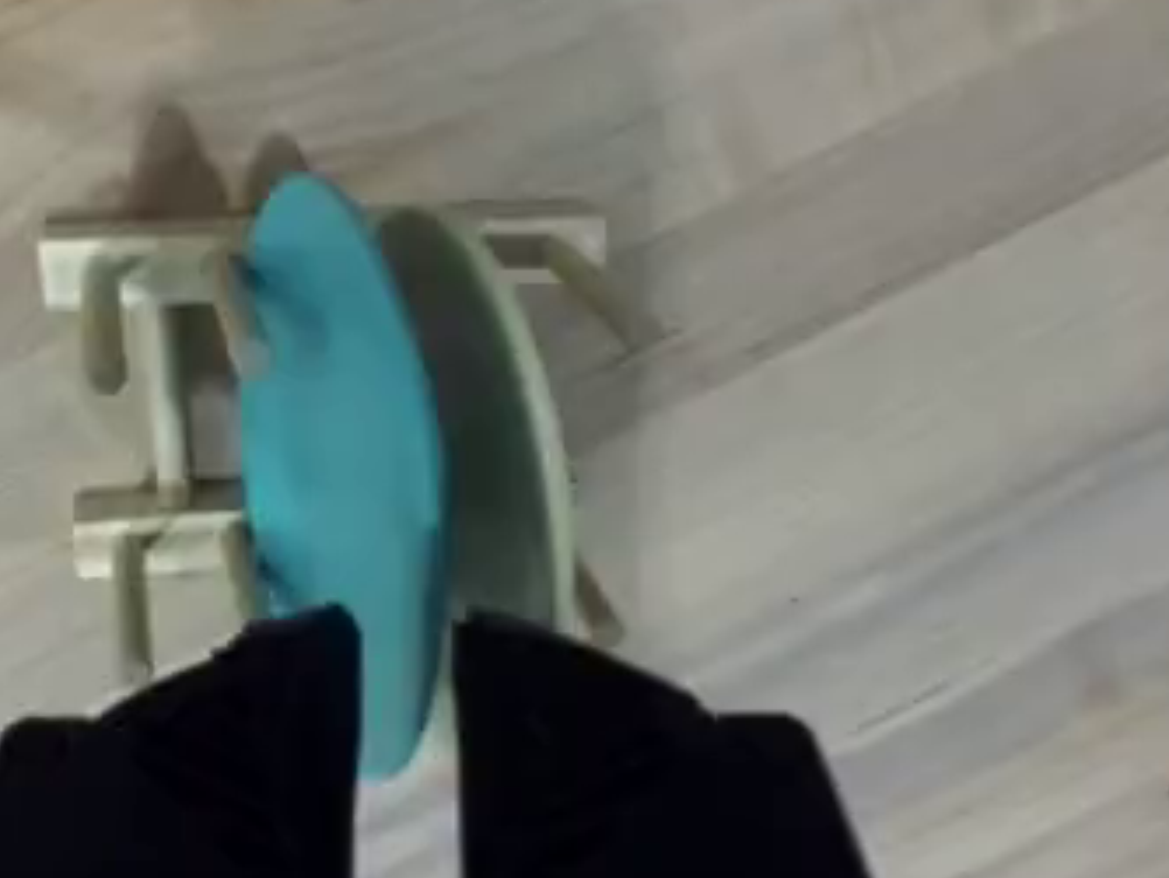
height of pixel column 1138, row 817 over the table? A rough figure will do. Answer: 0 inches
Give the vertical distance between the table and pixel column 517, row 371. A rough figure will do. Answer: 4 inches
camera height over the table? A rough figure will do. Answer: 11 inches
